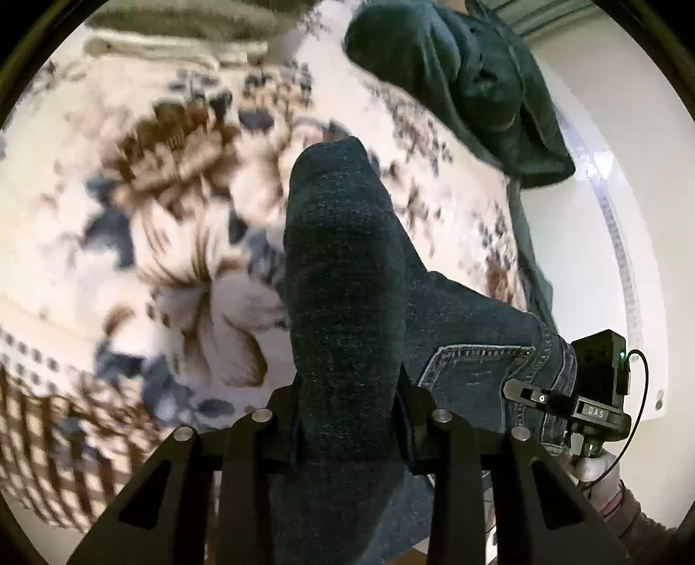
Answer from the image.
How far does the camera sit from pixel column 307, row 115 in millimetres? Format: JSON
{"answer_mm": 300}
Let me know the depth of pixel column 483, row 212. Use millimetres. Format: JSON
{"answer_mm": 521}
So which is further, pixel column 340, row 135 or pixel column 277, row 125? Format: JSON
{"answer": "pixel column 340, row 135"}
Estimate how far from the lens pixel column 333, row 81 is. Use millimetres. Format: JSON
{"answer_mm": 345}
